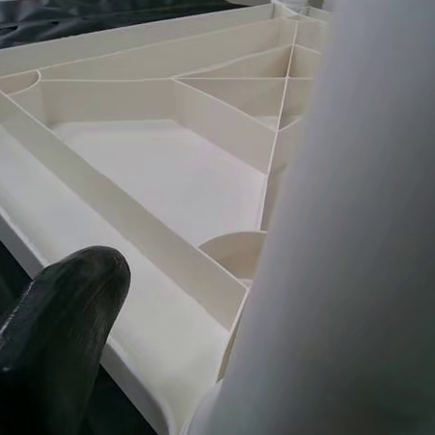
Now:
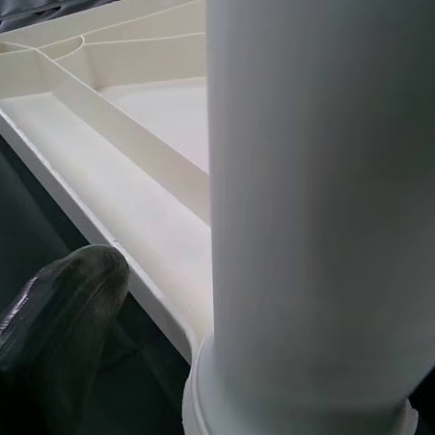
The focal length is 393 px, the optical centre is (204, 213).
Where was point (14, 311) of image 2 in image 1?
on the gripper
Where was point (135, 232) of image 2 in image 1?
hidden
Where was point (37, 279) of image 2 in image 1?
on the gripper
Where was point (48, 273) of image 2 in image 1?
on the gripper
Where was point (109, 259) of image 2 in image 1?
on the gripper
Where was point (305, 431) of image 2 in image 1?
out of view
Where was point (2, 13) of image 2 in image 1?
out of view
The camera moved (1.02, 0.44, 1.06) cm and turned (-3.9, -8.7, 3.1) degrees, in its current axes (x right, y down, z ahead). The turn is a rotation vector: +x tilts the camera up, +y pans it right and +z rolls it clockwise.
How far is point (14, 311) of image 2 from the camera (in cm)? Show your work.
Match in image 1: it moves with the camera, so can't triangulate
Estimated depth ≈ 6.5 cm
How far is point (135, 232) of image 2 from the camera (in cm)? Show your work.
Match in image 1: hidden, so can't triangulate
Estimated depth ≈ 16.5 cm
